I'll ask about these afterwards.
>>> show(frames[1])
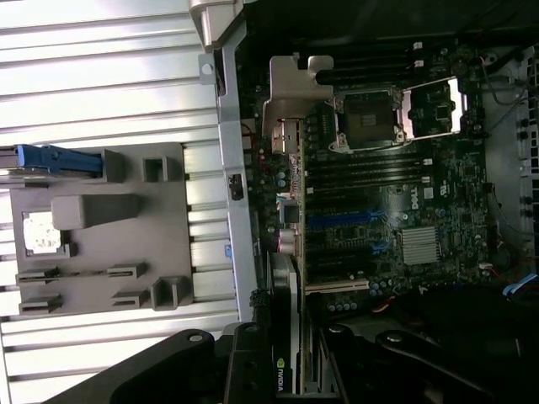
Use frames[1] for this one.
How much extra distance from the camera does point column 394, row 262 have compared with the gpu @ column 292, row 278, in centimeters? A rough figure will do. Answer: Around 27 cm
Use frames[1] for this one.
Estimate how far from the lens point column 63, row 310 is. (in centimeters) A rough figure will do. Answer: Around 42 cm
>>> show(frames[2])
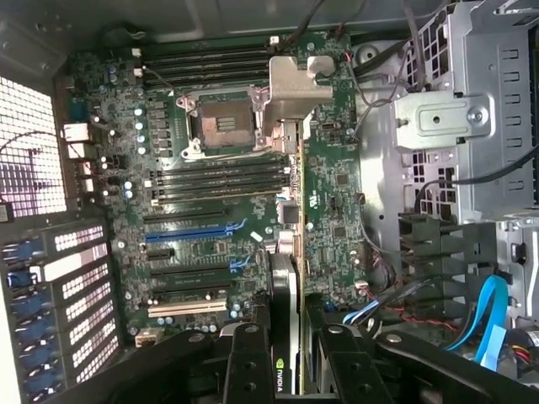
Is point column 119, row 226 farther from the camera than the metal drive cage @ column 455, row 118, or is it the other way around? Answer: Point column 119, row 226
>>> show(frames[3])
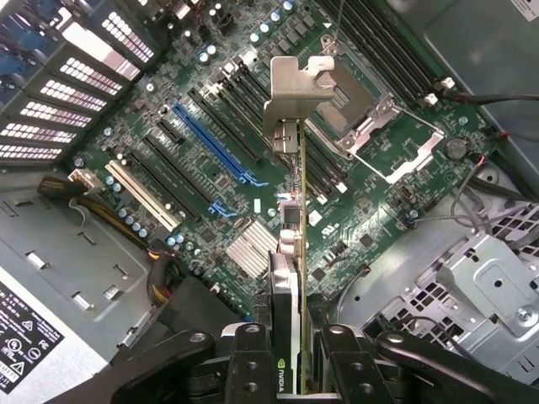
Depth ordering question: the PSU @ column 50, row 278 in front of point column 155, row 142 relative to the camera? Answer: Yes
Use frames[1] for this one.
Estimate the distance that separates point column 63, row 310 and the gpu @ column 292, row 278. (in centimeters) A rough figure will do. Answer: Around 40 cm
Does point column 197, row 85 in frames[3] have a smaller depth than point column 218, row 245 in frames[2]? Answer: Yes
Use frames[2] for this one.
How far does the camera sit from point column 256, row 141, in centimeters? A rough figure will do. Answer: Around 36 cm
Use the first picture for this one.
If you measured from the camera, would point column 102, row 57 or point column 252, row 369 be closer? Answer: Point column 252, row 369
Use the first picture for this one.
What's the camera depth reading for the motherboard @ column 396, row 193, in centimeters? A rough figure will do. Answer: Around 41 cm
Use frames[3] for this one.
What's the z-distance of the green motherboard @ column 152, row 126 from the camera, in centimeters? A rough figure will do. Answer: Around 31 cm
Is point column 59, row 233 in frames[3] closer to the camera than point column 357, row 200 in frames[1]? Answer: Yes
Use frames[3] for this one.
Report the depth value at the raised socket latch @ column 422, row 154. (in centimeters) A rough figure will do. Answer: Around 27 cm
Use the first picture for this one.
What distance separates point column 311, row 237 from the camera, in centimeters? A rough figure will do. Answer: Around 41 cm
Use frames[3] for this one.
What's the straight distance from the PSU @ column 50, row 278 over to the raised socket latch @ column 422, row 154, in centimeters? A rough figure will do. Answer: Around 29 cm
